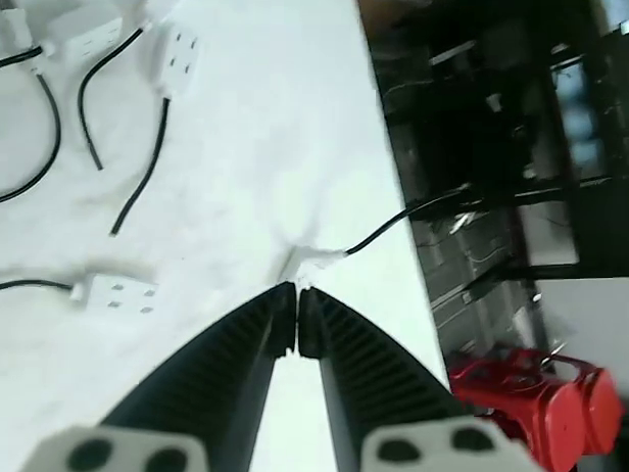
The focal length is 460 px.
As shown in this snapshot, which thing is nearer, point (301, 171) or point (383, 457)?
point (383, 457)

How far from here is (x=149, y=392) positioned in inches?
3.56

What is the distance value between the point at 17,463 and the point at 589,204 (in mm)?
1277

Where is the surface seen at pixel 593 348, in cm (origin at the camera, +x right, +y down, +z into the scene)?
(108.8, 43.9, 182.0)

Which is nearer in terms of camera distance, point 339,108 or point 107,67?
point 107,67

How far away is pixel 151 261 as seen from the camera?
34.0 centimetres

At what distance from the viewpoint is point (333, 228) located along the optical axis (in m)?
0.449

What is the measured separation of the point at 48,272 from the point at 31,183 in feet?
0.190

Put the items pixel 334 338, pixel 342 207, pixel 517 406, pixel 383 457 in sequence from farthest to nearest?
1. pixel 517 406
2. pixel 342 207
3. pixel 334 338
4. pixel 383 457

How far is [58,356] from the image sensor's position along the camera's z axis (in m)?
0.298

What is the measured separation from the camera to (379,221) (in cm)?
49.0

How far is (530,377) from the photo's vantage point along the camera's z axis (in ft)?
4.958

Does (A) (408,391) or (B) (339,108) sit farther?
(B) (339,108)

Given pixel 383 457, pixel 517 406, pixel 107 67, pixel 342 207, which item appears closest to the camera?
pixel 383 457

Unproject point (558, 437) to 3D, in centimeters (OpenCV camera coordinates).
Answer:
(70.7, 58.6, 135.8)

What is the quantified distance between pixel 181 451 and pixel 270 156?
0.356m

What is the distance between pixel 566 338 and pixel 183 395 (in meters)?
2.112

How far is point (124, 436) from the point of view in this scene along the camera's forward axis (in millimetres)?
77

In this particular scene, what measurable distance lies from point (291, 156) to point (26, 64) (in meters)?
0.213

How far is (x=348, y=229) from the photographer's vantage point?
0.461 meters

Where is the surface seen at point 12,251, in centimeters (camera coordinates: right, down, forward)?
(-18.7, 1.0, 28.8)

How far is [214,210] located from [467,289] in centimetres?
154.4

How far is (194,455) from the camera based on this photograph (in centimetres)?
7.4
